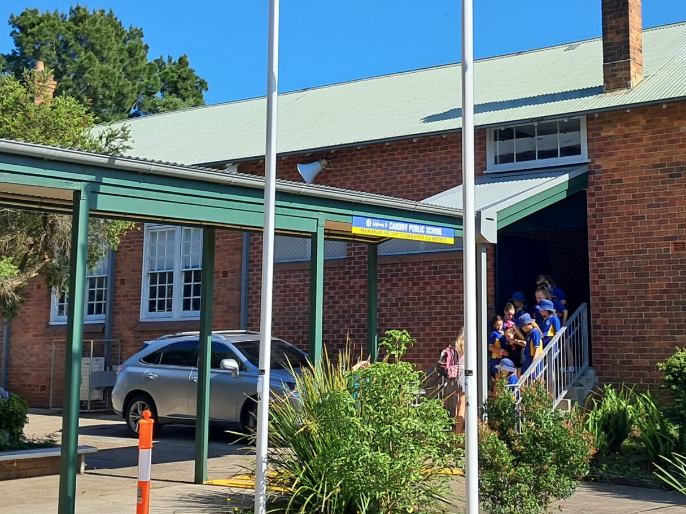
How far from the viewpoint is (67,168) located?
1009cm

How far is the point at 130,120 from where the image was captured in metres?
31.4

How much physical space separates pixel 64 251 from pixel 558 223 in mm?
8100

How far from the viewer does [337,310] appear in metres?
19.8

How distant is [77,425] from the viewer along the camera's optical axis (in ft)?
31.7

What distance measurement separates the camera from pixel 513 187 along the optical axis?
16.0 meters

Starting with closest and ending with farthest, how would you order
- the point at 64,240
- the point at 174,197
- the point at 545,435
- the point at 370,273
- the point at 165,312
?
1. the point at 545,435
2. the point at 174,197
3. the point at 370,273
4. the point at 64,240
5. the point at 165,312

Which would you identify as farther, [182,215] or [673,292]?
[673,292]

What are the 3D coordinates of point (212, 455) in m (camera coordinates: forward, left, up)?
(15.16, 1.78, -2.71)

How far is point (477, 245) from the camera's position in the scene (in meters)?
15.6

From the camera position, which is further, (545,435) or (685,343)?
(685,343)

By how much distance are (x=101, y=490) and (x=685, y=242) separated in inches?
345

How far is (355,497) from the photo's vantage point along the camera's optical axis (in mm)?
9481

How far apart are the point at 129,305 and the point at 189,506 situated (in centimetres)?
1365

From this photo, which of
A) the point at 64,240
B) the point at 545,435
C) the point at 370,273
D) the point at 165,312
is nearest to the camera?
the point at 545,435

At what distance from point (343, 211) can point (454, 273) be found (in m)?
5.83

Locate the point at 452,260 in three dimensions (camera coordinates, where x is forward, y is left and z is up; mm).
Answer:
(18190, -1902, -65)

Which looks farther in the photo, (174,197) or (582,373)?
(582,373)

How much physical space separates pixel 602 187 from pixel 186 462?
24.5 feet

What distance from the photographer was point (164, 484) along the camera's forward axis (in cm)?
1247

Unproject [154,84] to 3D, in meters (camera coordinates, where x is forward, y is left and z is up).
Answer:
(58.02, 10.16, 9.45)

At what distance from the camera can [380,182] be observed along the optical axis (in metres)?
19.6

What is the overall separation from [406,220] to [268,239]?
13.4 ft
